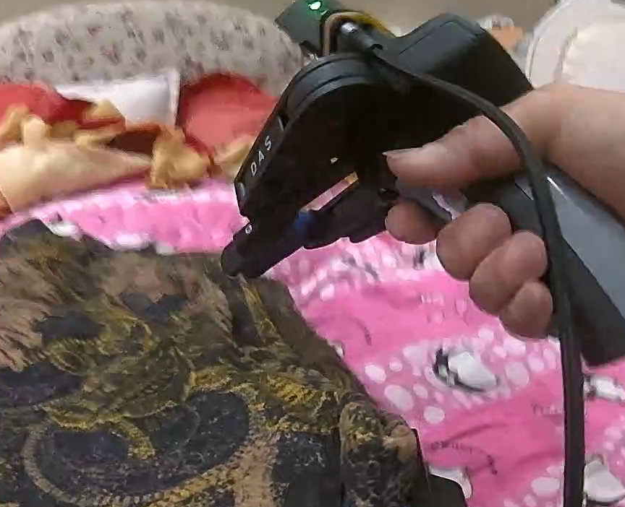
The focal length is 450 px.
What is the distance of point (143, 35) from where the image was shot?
0.887 metres

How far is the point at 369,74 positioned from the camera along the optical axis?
0.155 m

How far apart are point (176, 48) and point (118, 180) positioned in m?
0.621

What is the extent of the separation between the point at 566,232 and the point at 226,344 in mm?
195

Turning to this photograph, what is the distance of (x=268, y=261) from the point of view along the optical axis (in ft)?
0.864

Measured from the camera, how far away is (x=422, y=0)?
147.2 cm

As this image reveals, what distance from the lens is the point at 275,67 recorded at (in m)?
1.054

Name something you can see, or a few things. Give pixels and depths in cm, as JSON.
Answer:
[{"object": "floral headboard", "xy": [109, 37], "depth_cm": 85.4}, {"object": "pink penguin quilt", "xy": [521, 386], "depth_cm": 30.6}]

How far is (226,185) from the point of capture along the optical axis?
1.696ft

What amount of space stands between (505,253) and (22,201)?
42.0 centimetres

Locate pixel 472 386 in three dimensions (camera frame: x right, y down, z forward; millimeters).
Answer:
(115, 95, 298)

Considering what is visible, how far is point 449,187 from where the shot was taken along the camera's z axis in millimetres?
157

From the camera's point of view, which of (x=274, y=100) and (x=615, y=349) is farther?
(x=274, y=100)

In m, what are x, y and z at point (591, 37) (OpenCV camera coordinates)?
(0.346, -0.309, 0.457)

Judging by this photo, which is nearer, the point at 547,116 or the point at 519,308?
the point at 547,116

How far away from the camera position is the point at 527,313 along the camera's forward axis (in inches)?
5.79

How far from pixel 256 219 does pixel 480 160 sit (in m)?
0.112
